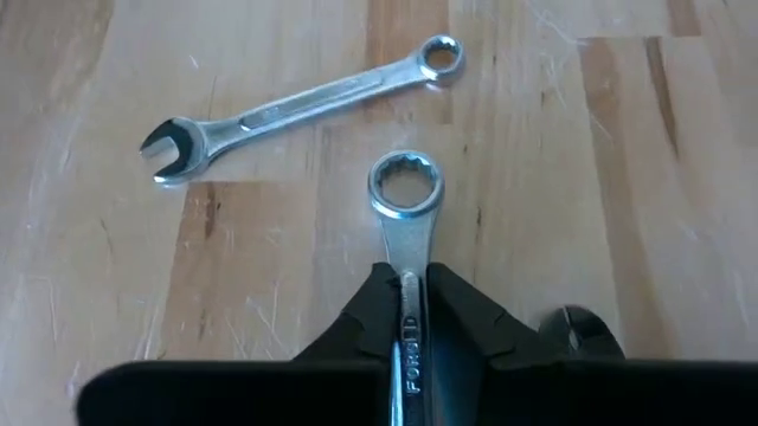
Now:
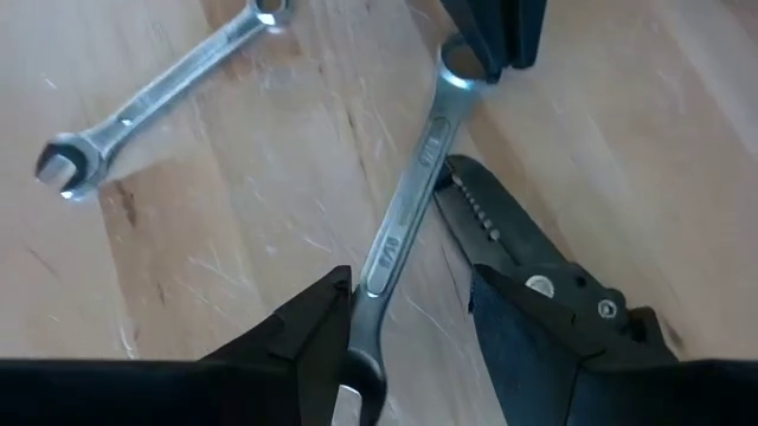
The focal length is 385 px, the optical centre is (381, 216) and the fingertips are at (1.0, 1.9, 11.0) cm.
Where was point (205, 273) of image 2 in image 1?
[255, 321]
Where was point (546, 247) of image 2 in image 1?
out of view
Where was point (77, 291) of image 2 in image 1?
[124, 285]
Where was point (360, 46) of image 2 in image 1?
[519, 139]
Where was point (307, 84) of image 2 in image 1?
[445, 159]
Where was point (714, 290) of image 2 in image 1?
out of view
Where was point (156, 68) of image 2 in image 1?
[298, 84]
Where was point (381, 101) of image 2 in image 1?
[520, 210]
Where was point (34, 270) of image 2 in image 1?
[97, 245]
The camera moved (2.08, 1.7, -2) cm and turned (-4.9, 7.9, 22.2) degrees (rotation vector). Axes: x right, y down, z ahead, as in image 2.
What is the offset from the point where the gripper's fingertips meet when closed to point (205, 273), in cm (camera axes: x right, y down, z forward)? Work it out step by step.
Match in image 1: (255, 321)
Lens distortion: small
Corrected for the turn = (255, 321) rotated by (4.9, -7.9, -22.2) degrees = (244, 342)
Disparity in y = 342 - 273 = 69 px
Pixels from centre = 342 - 216 = 126 px
Depth = (focal length × move down - pixels from centre × move ahead) / disparity = (385 × 1.7 - 126 × (-2)) / 69 = (654.5 - (-252)) / 69 = 906.5 / 69 = 13.1 cm
Right of the camera = (x - centre x) × depth / focal length = (205 - 381) × 13.1 / 385 = -6.0 cm
Down from the camera = (y - centre y) × depth / focal length = (273 - 216) × 13.1 / 385 = 1.9 cm
Offset = (right, down, depth) - fingertips = (-6.0, 1.9, 13.1) - (1.0, 1.9, 11.0) = (-7.0, 0.0, 2.1) cm
Is that point where the fingertips would close? no
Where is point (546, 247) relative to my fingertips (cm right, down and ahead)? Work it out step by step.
Match in image 1: out of view, so can't triangulate
Depth ≈ 12.0 cm
Right of the camera = (x - centre x) × depth / focal length = (546 - 381) × 12.0 / 385 = 5.1 cm
Down from the camera = (y - centre y) × depth / focal length = (247 - 216) × 12.0 / 385 = 1.0 cm
Offset = (right, down, depth) - fingertips = (5.1, 1.0, 12.0) - (1.0, 1.9, 11.0) = (4.1, -0.9, 1.0) cm
Is that point where the fingertips would close? maybe
